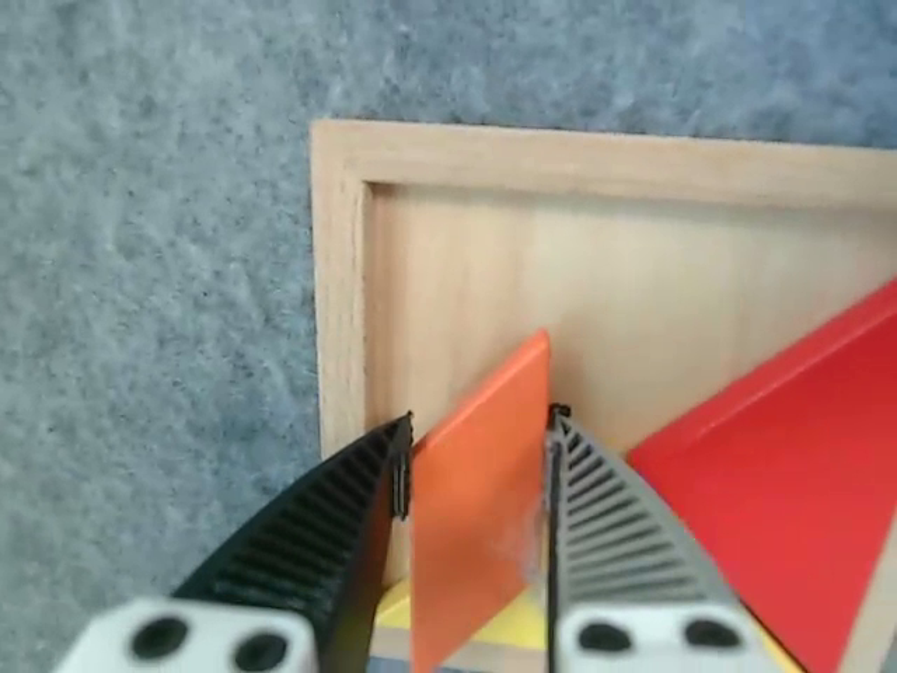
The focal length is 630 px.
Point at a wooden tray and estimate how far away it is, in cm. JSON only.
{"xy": [670, 260], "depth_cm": 11.5}
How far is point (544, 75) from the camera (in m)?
0.11
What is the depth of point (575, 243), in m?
0.12
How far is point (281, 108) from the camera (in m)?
0.12
